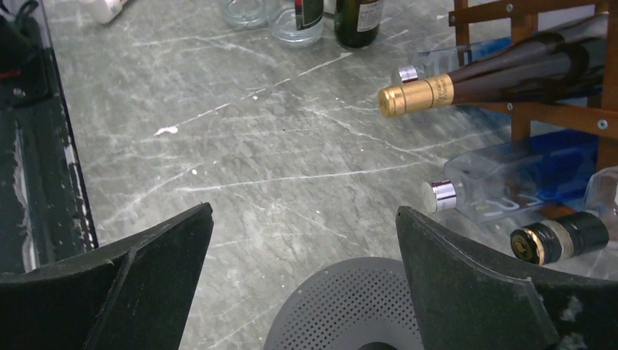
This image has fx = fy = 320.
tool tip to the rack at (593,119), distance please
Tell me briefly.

Around 280mm to the rack at (593,119).

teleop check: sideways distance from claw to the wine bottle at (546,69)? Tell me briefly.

212mm right, roughly.

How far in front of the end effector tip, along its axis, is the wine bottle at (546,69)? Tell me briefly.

Roughly 170mm.

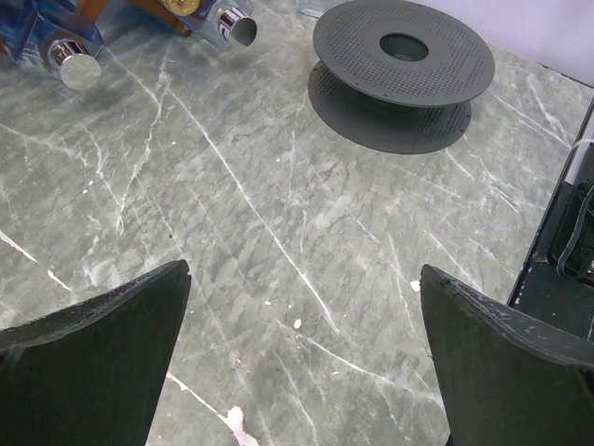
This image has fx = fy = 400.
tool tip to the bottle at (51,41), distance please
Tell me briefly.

Around 344mm to the bottle at (51,41).

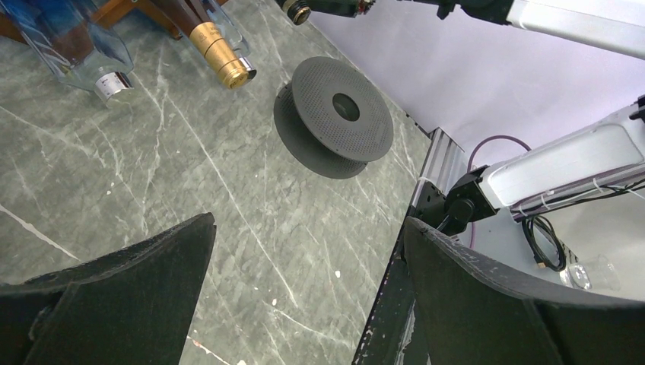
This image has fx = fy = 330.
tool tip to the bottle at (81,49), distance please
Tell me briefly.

Around 322mm to the bottle at (81,49).

